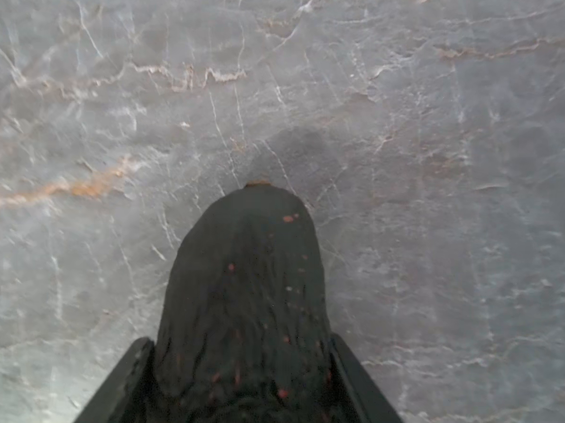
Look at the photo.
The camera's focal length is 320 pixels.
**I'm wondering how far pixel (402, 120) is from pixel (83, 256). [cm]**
13.3

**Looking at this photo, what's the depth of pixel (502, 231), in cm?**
13.0

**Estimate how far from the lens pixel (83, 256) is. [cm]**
11.6

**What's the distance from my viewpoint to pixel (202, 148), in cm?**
12.1

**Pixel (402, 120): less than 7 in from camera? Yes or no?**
yes

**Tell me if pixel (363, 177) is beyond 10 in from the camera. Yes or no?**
no

